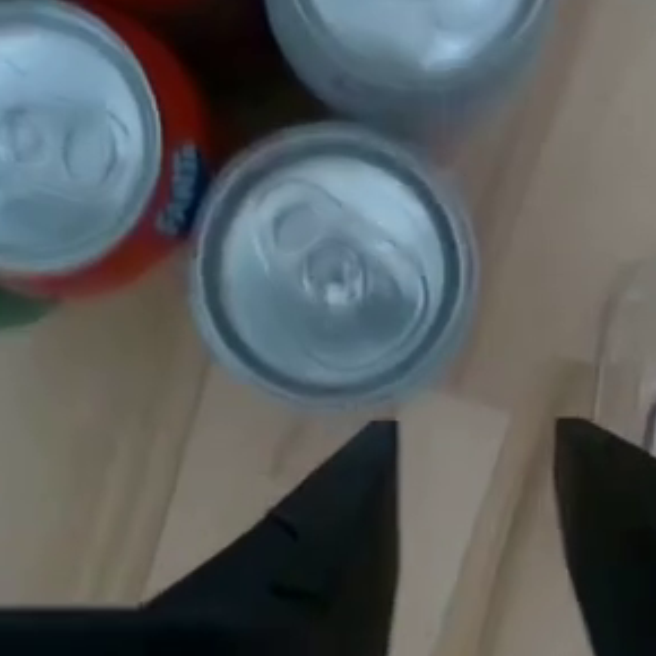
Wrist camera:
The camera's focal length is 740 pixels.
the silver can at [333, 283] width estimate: 6 centimeters
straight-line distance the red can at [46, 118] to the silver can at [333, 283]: 7 centimeters
